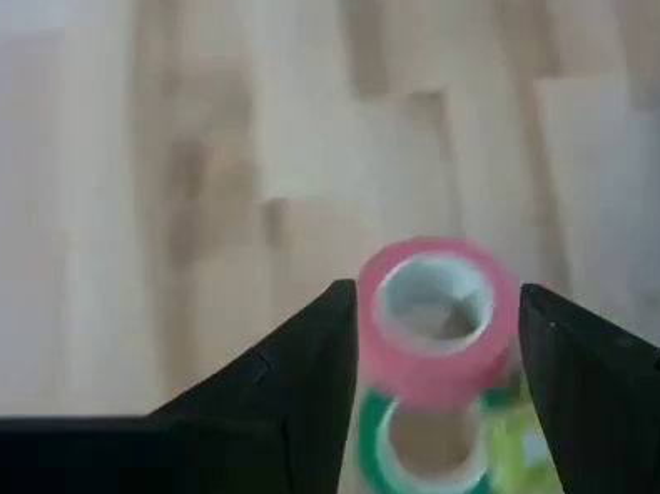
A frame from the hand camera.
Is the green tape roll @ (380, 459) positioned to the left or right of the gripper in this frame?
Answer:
Left.
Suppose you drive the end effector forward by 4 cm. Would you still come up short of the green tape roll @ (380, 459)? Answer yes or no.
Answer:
Yes.
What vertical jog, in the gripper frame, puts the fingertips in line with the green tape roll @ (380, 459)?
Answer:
Down 12.1 cm.
